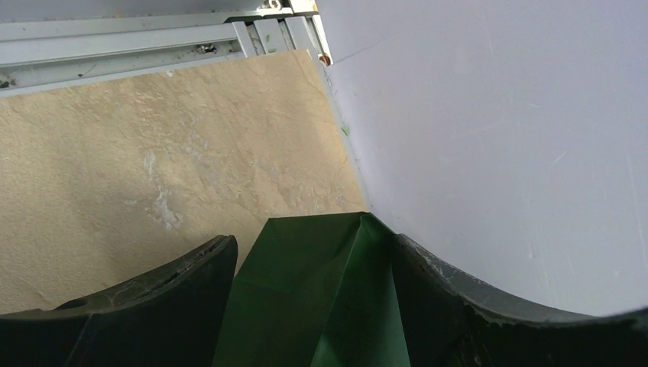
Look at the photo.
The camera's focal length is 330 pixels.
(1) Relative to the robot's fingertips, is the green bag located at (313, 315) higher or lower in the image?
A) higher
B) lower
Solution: B
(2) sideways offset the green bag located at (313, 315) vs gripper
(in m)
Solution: Right: 0.002 meters
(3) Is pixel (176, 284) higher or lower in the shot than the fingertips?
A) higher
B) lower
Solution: B
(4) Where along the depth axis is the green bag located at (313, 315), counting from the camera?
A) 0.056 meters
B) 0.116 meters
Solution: B
